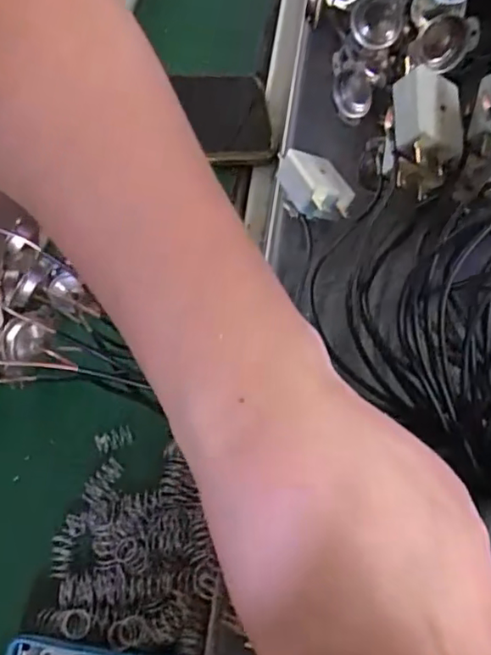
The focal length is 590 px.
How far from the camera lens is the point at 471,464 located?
0.238 m

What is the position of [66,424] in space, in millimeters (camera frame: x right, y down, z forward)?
(-89, 48, 291)

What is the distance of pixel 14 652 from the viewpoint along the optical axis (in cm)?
22.9

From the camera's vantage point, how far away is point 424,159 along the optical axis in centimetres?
27.3

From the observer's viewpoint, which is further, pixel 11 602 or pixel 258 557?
pixel 11 602

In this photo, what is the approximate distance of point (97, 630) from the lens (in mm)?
238

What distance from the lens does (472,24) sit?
293mm

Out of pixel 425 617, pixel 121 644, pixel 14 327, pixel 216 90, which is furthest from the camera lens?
pixel 216 90

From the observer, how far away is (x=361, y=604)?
14.9 cm

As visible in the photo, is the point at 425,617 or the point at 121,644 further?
the point at 121,644

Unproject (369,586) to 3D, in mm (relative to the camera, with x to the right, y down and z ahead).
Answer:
(31, 65, 149)

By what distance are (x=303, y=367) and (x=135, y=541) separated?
0.451 ft

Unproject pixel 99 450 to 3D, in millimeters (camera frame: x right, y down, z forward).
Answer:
(-71, 60, 286)

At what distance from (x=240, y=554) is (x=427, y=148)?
7.90 inches

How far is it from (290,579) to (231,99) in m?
0.332

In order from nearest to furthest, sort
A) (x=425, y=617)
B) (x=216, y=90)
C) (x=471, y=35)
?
(x=425, y=617) → (x=471, y=35) → (x=216, y=90)

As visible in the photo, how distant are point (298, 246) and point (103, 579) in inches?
7.46

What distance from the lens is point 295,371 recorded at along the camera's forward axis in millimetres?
169

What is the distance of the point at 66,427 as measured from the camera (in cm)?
29.1

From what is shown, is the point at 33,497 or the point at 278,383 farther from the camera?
the point at 33,497

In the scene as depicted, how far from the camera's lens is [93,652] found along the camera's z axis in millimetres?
232

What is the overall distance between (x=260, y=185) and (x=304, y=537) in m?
0.277
